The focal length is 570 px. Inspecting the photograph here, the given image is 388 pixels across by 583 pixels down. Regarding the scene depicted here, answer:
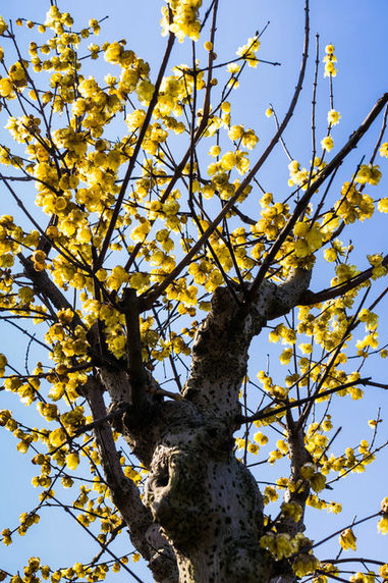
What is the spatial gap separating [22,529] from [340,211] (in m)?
2.68

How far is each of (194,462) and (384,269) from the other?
1.65 metres

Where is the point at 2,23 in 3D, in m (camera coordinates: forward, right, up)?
(3.13, -1.03, 1.43)

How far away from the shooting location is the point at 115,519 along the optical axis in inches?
178

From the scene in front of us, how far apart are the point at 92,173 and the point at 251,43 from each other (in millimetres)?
1203

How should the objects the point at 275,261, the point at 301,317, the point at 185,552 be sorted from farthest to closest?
the point at 301,317, the point at 275,261, the point at 185,552

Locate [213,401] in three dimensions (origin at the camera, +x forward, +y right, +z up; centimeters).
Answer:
(315, 11, -61)

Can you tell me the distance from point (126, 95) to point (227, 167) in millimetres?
723

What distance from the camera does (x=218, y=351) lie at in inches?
128

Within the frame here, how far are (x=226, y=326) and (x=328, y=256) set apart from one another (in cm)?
88

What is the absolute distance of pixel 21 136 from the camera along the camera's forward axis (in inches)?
136

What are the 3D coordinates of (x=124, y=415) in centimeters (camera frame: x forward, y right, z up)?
(307, -38, -68)

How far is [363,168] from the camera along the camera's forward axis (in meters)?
3.20

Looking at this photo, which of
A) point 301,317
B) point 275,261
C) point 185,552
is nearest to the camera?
point 185,552

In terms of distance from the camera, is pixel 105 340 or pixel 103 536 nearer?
pixel 105 340

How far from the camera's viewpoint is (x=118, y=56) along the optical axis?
279 centimetres

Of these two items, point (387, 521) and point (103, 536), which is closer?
point (387, 521)

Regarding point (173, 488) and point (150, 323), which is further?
point (150, 323)

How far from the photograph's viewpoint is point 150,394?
9.81 ft

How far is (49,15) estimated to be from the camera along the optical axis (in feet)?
13.4

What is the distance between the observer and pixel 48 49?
397 centimetres

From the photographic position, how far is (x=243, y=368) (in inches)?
131

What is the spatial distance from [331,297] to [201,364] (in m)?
1.11
